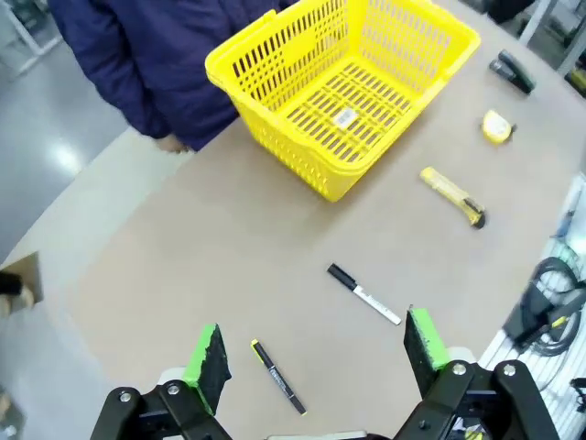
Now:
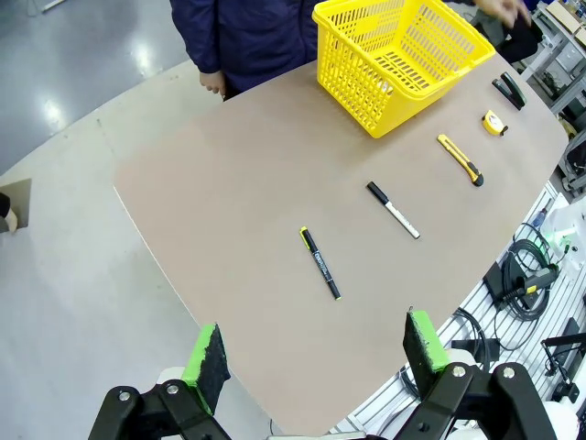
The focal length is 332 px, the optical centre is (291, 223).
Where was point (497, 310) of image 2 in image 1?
[518, 353]
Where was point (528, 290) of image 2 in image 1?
[554, 324]
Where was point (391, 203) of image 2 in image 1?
[360, 287]
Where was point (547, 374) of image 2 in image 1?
[578, 410]
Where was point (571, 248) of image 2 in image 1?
out of view
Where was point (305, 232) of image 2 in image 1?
[256, 346]
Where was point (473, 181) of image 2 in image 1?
[473, 224]
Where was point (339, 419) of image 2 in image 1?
out of view
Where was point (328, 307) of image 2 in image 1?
[294, 421]
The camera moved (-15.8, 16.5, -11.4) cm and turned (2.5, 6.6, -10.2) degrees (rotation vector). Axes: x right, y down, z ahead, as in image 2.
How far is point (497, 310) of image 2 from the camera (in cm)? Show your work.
In image 1: (518, 353)
Lens distortion: too large to triangulate
Estimated depth: about 71.9 cm
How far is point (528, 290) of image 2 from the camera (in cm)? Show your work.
In image 1: (554, 324)
Lens distortion: too large to triangulate
Estimated depth: about 70.1 cm
